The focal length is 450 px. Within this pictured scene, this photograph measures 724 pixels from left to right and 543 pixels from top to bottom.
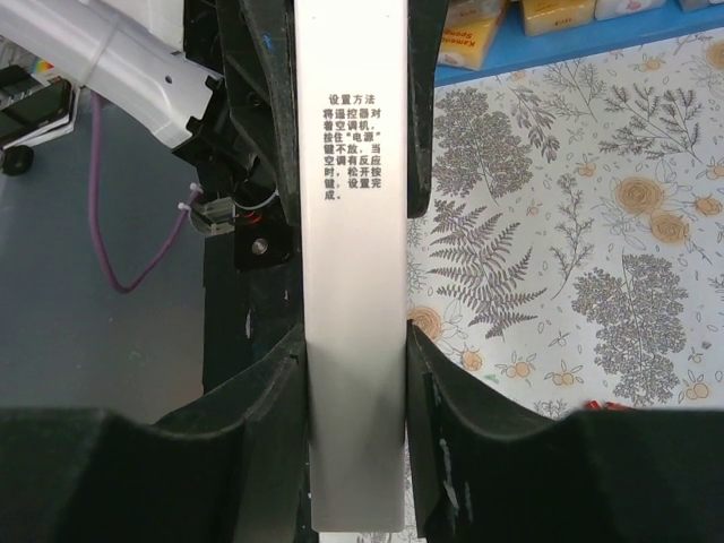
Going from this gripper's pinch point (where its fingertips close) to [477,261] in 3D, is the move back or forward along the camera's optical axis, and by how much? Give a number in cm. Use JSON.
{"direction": "forward", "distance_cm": 28.2}

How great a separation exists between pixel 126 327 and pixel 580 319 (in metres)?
0.49

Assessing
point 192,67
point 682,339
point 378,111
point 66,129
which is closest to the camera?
point 378,111

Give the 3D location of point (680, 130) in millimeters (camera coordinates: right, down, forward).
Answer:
(306, -140, 422)

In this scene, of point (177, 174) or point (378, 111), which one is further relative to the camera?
point (177, 174)

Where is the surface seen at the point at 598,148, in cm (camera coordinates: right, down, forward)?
(23.5, -12.7, 43.9)

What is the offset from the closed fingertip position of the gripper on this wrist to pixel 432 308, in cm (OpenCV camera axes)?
(6.9, 1.1, 27.7)

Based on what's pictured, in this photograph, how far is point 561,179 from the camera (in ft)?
1.44

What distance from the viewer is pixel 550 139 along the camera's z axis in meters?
0.46

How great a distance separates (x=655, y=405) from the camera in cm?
34.7

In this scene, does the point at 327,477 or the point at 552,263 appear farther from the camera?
the point at 552,263

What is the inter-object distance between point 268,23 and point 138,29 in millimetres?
303

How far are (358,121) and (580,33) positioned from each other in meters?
0.49

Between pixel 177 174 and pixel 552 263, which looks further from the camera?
pixel 177 174

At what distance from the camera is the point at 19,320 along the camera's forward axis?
57.9 cm

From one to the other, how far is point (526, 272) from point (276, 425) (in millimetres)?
374

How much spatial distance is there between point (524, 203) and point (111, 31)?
0.39m

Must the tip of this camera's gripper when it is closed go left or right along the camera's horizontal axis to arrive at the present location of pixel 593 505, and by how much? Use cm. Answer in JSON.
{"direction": "right", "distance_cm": 1.9}

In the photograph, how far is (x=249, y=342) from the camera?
1.538 ft

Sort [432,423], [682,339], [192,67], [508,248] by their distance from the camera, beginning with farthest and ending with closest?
[508,248] > [192,67] > [682,339] > [432,423]

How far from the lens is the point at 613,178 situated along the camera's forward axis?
1.389 feet

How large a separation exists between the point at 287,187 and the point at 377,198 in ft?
0.09

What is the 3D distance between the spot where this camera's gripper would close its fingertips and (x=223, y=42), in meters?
0.12

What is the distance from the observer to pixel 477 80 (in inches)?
20.09

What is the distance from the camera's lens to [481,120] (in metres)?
0.49

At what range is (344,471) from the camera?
0.412ft

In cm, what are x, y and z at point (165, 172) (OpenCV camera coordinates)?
(-26.7, -14.1, 59.9)
